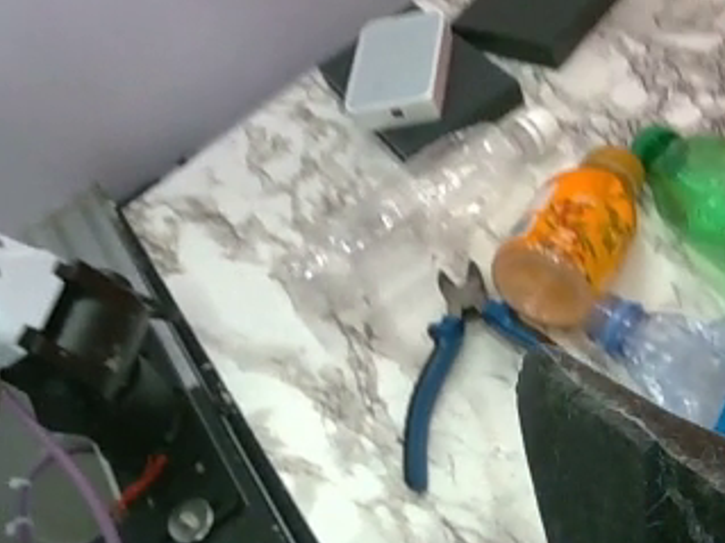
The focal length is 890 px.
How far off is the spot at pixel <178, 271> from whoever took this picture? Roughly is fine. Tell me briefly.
It's roughly 71 cm from the lens.

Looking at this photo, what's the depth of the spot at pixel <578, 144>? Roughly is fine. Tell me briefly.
Around 63 cm.

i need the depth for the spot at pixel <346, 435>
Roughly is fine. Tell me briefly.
Roughly 56 cm from the viewpoint.

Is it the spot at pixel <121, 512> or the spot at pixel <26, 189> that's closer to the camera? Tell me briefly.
The spot at pixel <121, 512> is closer to the camera.

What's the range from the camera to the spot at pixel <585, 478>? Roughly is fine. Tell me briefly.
Depth: 12 cm.

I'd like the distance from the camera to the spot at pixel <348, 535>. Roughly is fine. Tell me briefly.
It's roughly 52 cm from the lens.

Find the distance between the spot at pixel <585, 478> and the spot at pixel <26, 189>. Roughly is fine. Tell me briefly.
The distance is about 75 cm.

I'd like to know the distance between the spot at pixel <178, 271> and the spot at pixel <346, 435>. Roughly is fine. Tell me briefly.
That's roughly 22 cm.

